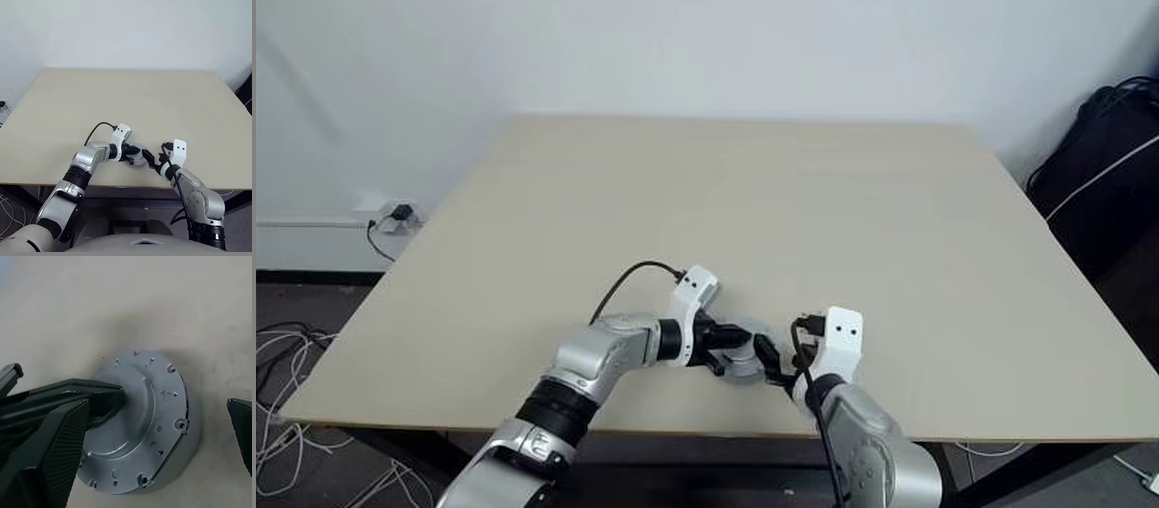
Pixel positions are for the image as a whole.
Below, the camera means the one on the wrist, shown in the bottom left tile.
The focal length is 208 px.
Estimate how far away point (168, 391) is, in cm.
12.3
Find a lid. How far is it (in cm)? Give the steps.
Pixel: (145, 414)
Endpoints: (125, 492), (149, 351)
Size in the image = sqrt((149 - 125)^2 + (492 - 351)^2) = 143 px
Real size ≈ 8.9 cm
Depth = focal length * real size / size in the image = 208 * 8.9 / 143 = 12.9 cm
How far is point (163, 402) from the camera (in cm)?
12.1
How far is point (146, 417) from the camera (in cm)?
12.0
